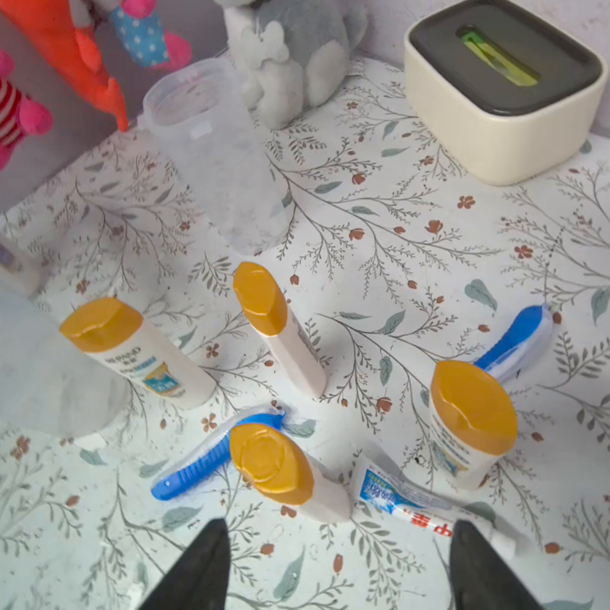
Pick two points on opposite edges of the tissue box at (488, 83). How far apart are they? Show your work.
True span ~ 20.3 cm
Edges: (408, 31), (581, 144)
Span in the image = sqrt((581 - 408)**2 + (144 - 31)**2) = 207 px
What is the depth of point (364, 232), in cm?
37.2
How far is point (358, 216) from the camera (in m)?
0.383
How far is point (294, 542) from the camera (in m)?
0.254
